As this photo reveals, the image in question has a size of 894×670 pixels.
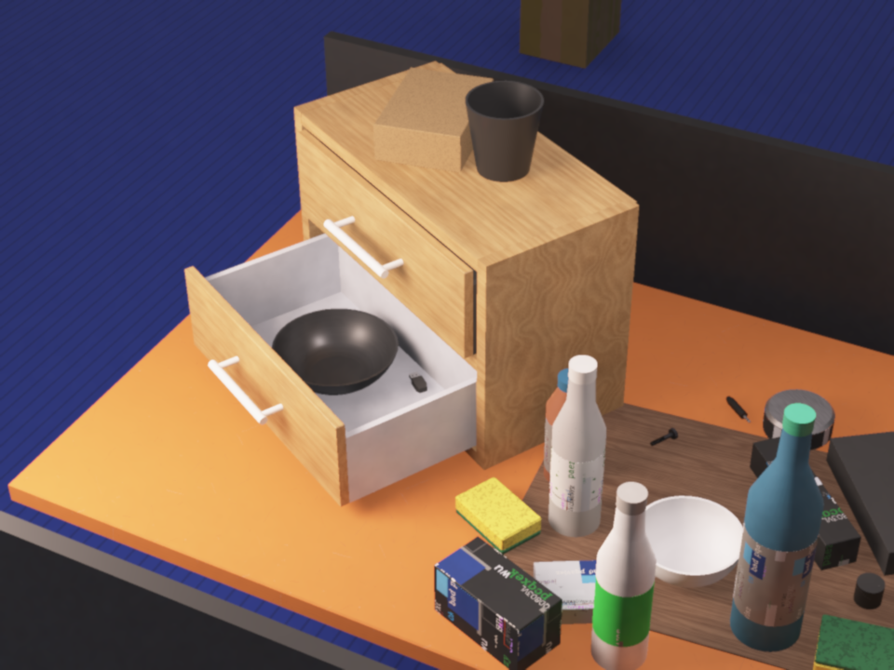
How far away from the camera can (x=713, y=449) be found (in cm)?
199.5

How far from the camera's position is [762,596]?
169.4 centimetres

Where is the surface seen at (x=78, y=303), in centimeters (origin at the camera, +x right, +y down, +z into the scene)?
(-86.3, -7.3, 383.4)

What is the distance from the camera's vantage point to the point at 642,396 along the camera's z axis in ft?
6.82

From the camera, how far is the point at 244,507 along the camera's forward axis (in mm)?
1923

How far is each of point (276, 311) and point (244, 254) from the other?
1840mm

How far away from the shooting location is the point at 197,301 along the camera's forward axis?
206.5 centimetres

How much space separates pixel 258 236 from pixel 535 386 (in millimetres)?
2205

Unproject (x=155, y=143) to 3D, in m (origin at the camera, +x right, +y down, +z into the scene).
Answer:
(-0.787, -0.516, 4.407)

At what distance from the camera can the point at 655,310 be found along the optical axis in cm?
222.4

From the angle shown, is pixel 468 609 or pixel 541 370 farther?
pixel 541 370

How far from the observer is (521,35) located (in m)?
4.76

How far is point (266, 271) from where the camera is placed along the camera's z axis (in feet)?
6.99

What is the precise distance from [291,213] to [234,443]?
216.8 cm

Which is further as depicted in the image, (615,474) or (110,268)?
(110,268)

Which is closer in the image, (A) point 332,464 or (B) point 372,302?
(A) point 332,464

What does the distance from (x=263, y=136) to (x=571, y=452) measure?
2790mm
